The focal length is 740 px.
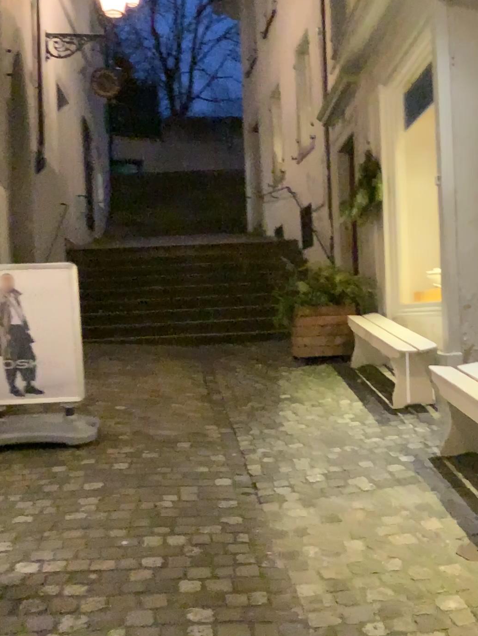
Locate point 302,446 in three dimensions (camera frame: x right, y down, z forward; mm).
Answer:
(375, 768, 4365)

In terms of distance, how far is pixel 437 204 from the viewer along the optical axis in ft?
16.4

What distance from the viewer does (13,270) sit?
4.54m

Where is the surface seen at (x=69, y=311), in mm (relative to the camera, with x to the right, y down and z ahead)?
(-1063, -38, 4618)

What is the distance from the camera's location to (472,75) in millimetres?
4656

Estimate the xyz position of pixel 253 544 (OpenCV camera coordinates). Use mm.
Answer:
(61, 943, 3044)

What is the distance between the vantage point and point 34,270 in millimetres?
4556

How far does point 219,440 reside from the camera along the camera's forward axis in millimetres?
4620

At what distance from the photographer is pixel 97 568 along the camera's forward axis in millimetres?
2782

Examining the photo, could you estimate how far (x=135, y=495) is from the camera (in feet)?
11.8

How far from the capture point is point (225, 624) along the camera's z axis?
2.40m

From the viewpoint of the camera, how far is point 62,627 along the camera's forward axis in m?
2.35
